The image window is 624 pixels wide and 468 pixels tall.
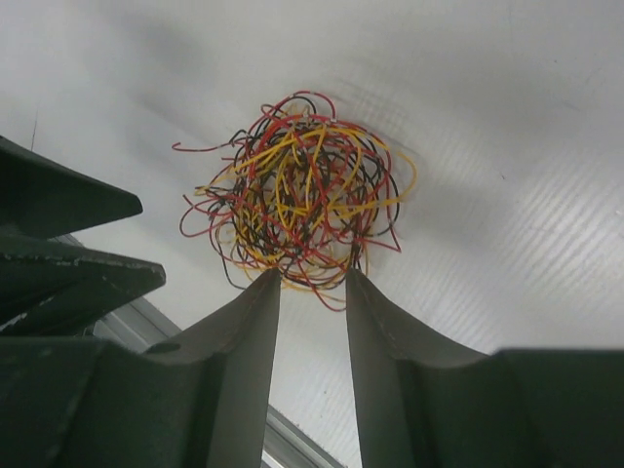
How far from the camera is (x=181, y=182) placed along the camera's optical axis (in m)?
0.292

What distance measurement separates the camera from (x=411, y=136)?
0.216 metres

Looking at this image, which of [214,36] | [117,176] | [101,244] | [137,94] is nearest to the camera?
[214,36]

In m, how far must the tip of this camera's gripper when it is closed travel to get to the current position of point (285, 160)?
0.090

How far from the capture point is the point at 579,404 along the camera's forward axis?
0.030 metres

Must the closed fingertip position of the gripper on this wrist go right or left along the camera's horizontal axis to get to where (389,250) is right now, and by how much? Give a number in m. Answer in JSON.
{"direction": "right", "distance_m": 0.048}

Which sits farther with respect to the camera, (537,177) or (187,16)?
(187,16)

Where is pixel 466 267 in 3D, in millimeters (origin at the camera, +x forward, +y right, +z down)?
(215, 87, 16)

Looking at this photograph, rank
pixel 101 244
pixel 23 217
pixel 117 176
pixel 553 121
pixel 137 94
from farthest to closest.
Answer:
pixel 101 244 → pixel 117 176 → pixel 137 94 → pixel 23 217 → pixel 553 121

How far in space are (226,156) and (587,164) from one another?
8.47 inches

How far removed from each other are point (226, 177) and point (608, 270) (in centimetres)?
23.3

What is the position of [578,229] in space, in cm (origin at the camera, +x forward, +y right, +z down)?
(19.0, 13.4, -0.5)

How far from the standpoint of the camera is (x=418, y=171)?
218mm

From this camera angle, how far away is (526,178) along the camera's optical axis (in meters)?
0.196

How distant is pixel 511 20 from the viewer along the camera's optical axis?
0.187m

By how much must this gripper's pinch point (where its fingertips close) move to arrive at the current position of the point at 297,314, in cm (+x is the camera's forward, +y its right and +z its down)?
(11.8, -0.9, 3.5)

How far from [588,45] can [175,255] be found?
29.4cm

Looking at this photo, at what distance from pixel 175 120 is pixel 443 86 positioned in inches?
7.54

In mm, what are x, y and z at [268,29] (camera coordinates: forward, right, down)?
(242, -28, -134)

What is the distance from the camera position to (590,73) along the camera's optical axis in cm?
17.7

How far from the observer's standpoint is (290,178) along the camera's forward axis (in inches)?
8.54

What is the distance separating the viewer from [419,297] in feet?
0.753

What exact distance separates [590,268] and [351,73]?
0.166 meters

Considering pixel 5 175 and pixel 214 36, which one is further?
pixel 214 36

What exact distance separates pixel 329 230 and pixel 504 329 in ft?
0.371

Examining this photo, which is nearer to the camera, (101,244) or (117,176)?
(117,176)

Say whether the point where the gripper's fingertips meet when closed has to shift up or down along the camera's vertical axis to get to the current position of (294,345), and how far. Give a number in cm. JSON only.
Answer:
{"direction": "down", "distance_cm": 5.9}
